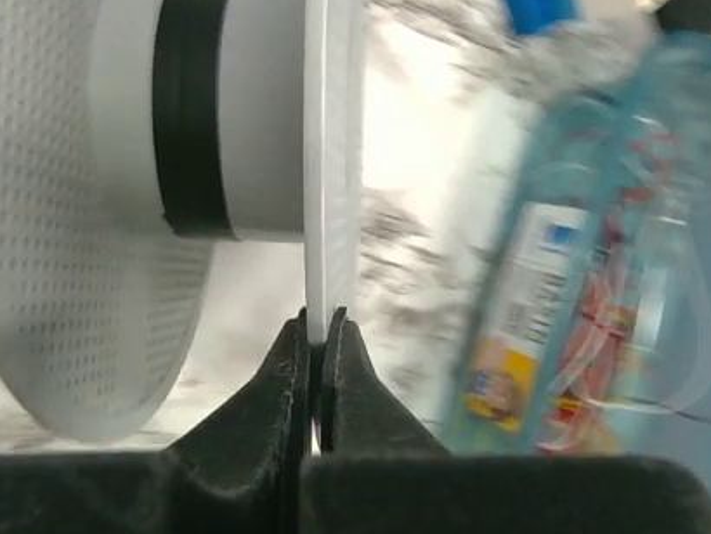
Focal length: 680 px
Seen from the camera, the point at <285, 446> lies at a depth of 0.085 metres.
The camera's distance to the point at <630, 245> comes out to 0.507 metres.
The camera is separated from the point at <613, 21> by 0.461 metres.
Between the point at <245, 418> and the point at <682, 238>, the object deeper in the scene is the point at <682, 238>.
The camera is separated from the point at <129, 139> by 0.174 metres.
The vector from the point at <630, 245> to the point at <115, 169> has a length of 0.425 metres.
